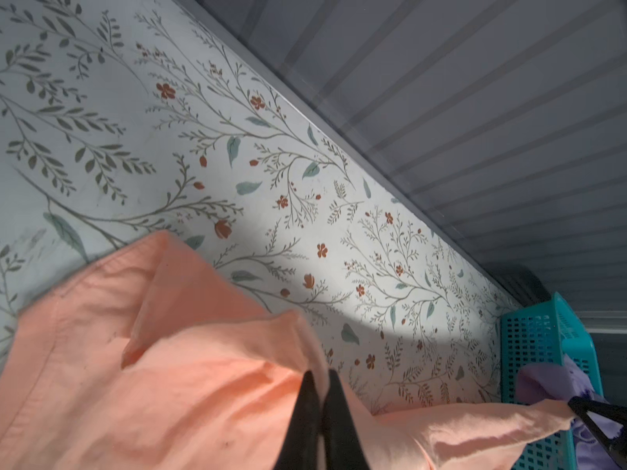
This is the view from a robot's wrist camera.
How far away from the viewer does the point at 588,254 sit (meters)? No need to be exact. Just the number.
0.47
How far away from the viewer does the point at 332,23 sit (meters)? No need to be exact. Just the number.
0.29
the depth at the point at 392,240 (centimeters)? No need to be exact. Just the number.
40
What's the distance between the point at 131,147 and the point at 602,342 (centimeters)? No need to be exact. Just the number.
99
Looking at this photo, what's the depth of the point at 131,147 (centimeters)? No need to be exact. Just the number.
22
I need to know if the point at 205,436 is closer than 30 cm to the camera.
Yep.
